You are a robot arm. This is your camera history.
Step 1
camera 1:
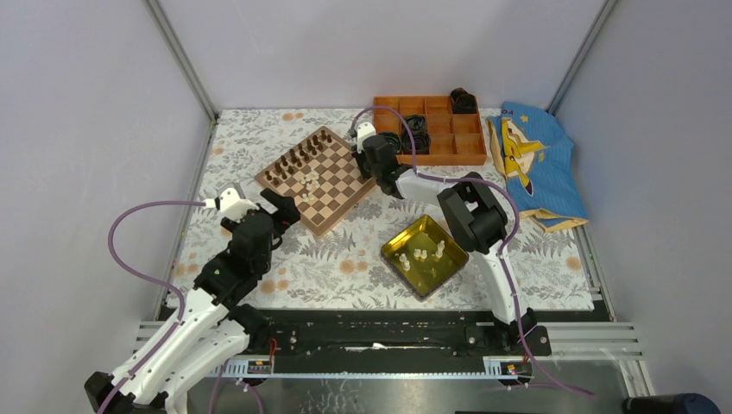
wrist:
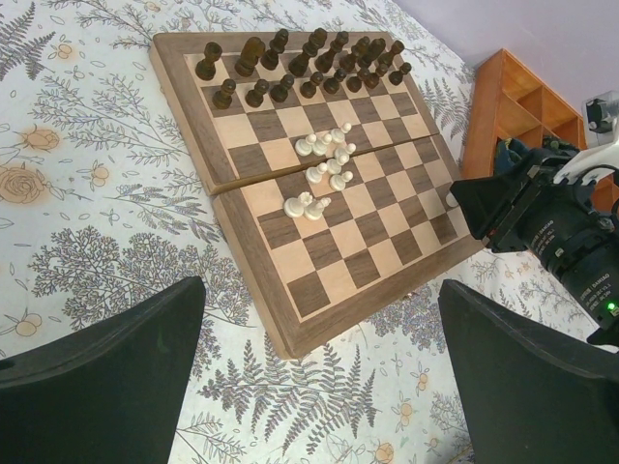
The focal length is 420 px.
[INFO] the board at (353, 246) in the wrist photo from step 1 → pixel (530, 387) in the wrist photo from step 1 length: 29.9cm
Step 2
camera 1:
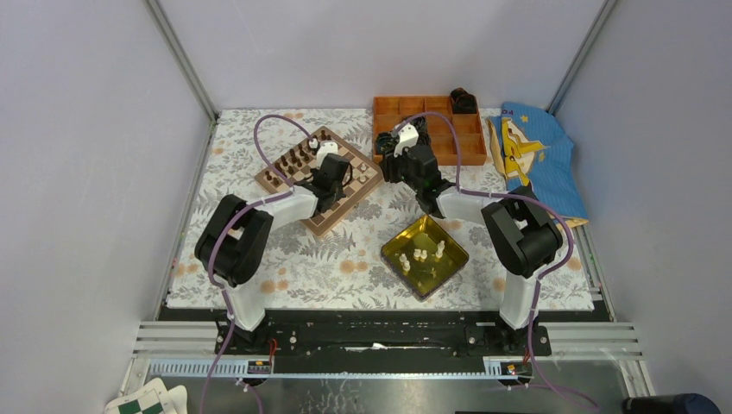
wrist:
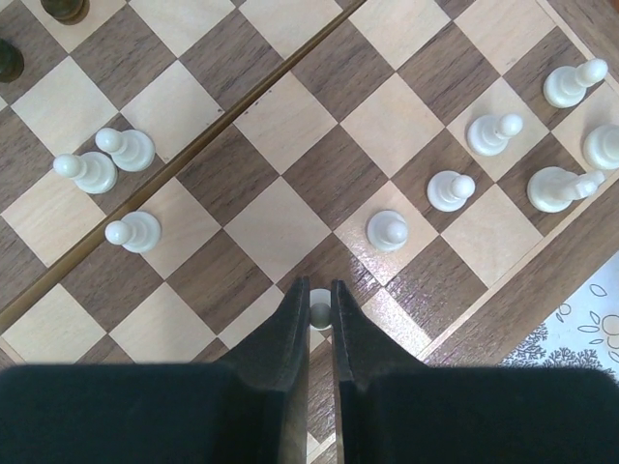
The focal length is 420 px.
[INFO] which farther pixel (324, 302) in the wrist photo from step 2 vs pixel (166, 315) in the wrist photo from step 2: pixel (166, 315) in the wrist photo from step 2
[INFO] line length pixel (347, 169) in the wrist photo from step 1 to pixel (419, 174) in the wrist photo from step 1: 9.5cm
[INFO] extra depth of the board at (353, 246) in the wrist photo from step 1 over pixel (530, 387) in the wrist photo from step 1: 29.8cm
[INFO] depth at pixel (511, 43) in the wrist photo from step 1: 58.2cm
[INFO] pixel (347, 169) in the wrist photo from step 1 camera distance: 40.4cm
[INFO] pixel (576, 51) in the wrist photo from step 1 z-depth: 56.2cm
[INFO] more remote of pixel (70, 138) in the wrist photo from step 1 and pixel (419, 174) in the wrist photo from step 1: pixel (419, 174) in the wrist photo from step 1
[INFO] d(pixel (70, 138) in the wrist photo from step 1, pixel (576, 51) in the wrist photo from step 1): 63.3cm
